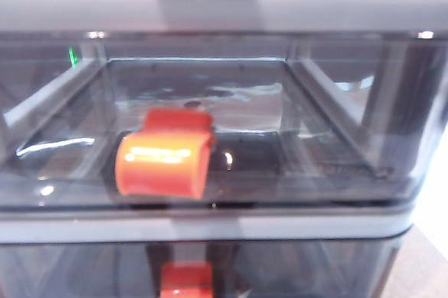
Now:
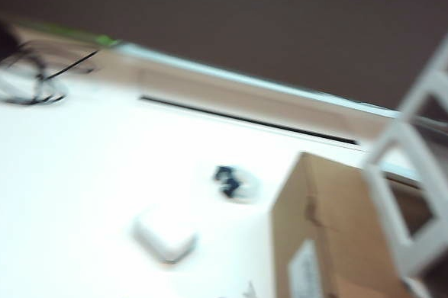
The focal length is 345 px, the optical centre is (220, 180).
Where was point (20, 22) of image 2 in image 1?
out of view
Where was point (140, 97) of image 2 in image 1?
out of view
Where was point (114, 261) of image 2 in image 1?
out of view
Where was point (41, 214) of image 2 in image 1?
out of view
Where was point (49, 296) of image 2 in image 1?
out of view
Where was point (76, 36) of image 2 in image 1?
out of view
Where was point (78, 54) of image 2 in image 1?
out of view
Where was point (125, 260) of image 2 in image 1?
out of view
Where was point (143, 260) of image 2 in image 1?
out of view
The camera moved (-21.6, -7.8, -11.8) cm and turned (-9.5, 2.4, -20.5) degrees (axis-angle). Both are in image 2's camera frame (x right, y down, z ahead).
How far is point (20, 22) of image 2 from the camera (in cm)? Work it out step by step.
Same point in image 1: out of view, so can't triangulate
Estimated depth ≈ 54.7 cm
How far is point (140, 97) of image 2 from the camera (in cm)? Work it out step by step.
Same point in image 1: out of view, so can't triangulate
Estimated depth ≈ 49.3 cm
